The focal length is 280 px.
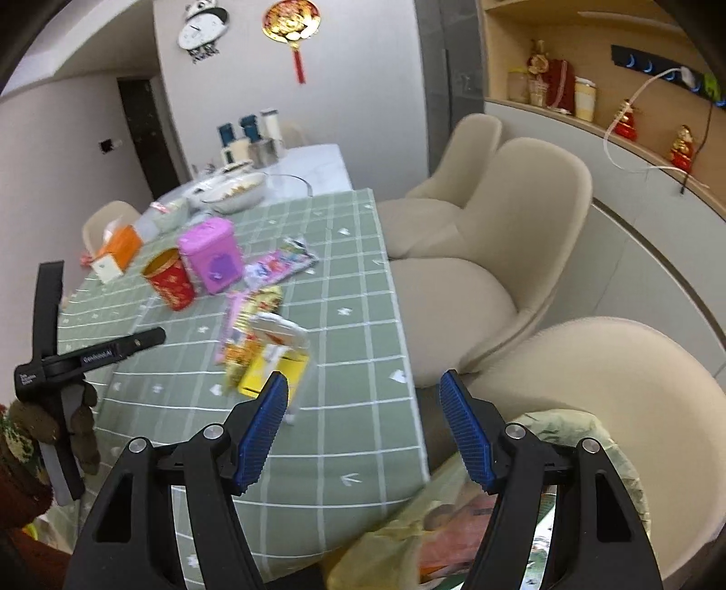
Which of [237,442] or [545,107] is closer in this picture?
[237,442]

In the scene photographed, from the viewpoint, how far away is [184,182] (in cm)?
336.9

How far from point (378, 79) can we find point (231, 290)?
6.101 feet

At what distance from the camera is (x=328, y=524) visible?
0.168 m

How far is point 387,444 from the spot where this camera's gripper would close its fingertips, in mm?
119

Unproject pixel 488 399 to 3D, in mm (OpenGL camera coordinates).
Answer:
(104, -79, -211)

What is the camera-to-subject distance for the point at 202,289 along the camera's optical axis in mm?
401

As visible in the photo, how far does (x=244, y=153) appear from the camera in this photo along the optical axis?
0.905 m

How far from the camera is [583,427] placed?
0.150 metres

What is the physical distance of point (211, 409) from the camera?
250 millimetres

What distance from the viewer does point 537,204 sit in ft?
1.864

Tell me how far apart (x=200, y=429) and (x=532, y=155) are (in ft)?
2.848

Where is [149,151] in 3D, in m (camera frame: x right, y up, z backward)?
(-2.789, 2.005, -2.430)

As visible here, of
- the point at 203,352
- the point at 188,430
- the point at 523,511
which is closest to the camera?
the point at 523,511

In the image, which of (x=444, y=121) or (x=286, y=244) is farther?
(x=444, y=121)

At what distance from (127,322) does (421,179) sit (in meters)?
2.112

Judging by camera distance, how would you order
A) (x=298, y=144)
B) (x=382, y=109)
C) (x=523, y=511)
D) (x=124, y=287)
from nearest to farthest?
(x=523, y=511), (x=124, y=287), (x=298, y=144), (x=382, y=109)

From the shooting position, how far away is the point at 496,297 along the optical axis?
787 mm

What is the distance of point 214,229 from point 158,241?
1.406ft

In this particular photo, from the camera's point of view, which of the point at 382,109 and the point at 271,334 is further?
the point at 382,109

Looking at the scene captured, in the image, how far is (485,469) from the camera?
2.51 inches

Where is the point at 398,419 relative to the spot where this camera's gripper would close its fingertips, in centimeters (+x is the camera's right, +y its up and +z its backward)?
(2.9, -6.3, -10.1)

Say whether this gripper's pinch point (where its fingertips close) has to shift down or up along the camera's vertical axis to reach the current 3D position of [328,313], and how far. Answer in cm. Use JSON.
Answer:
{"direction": "up", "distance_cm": 2.6}

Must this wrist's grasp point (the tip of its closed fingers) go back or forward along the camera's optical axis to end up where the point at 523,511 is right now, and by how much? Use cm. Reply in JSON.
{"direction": "back", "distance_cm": 8.5}

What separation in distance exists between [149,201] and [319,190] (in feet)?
10.929

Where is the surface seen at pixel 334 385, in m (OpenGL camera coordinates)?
(-0.029, -0.077, -0.263)

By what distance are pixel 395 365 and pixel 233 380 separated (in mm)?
164
